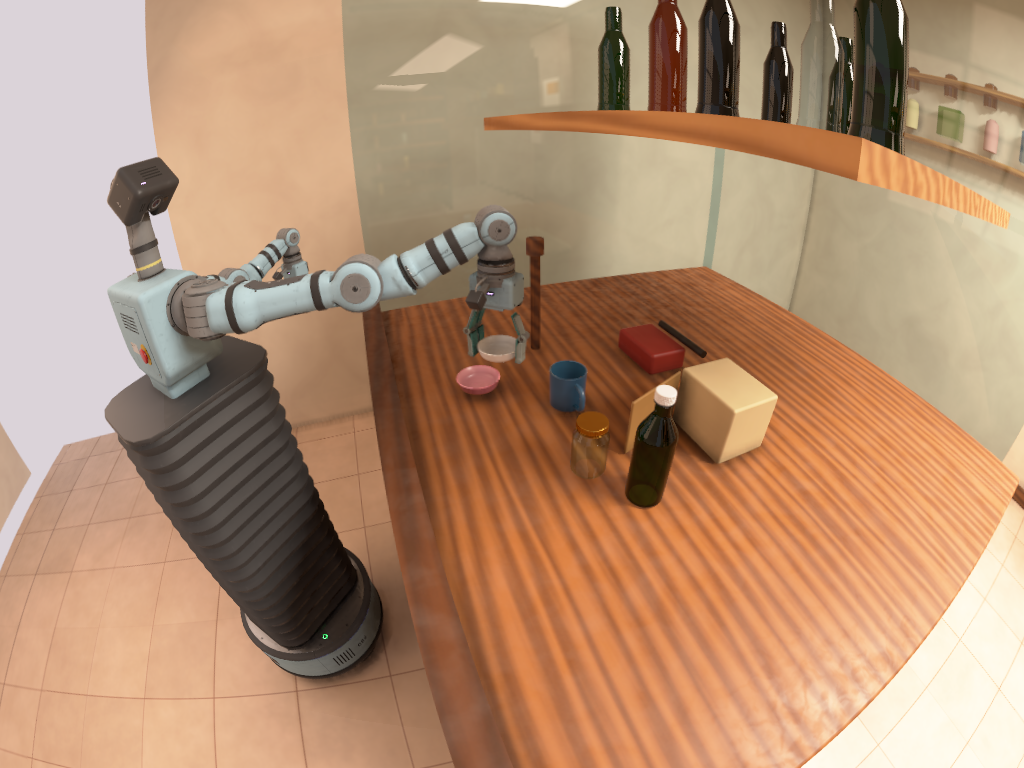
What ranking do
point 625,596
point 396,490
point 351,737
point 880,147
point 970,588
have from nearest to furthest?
point 880,147, point 625,596, point 396,490, point 351,737, point 970,588

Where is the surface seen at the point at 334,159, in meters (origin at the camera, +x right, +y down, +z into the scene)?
(-0.836, -1.058, 1.791)

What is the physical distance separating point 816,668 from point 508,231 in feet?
2.62

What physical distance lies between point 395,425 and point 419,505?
0.22 m

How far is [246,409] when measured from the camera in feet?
2.75

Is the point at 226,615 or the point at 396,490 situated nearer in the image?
the point at 396,490

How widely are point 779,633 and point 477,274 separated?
736 mm

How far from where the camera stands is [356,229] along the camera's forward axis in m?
2.01

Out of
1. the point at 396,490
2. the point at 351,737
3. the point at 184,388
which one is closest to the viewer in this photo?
the point at 396,490

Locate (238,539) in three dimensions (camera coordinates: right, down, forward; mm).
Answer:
(-644, 366, 862)

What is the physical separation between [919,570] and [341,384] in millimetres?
2585

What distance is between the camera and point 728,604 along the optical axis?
0.54 m

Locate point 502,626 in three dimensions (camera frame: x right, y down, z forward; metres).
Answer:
(-0.013, 0.329, 0.541)

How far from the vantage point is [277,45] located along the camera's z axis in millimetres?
1393

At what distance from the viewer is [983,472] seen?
0.64 metres

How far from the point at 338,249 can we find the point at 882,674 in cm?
242.3

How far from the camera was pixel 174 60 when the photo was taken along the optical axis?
1219mm

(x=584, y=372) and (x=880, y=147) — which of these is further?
(x=584, y=372)

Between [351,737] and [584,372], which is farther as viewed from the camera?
[351,737]

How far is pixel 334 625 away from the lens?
47.14 inches

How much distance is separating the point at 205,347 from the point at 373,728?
1.26 m

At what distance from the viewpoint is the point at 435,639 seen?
486 millimetres

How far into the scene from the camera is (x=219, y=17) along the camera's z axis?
47.16 inches
